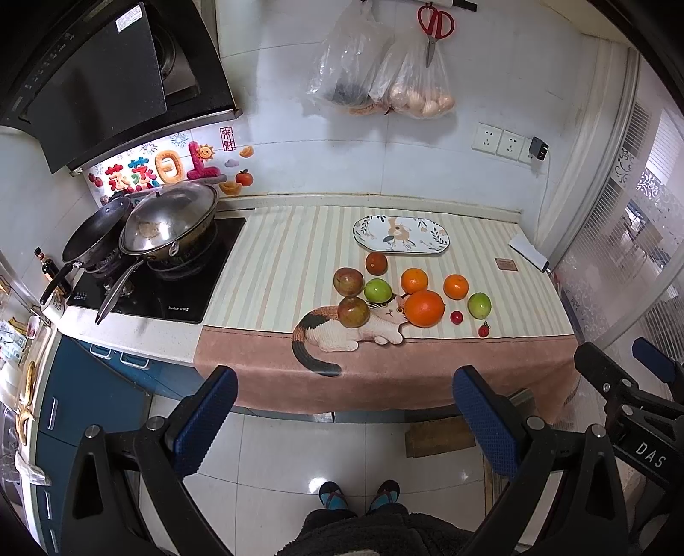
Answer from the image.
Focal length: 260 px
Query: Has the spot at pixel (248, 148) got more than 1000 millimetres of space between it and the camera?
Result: No
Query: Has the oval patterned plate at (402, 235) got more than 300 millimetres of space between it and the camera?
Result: Yes
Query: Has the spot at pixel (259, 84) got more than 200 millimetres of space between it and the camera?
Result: Yes
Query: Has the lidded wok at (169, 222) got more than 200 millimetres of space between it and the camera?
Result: Yes
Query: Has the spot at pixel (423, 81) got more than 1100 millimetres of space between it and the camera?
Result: No
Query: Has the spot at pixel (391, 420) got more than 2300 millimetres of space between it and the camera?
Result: No
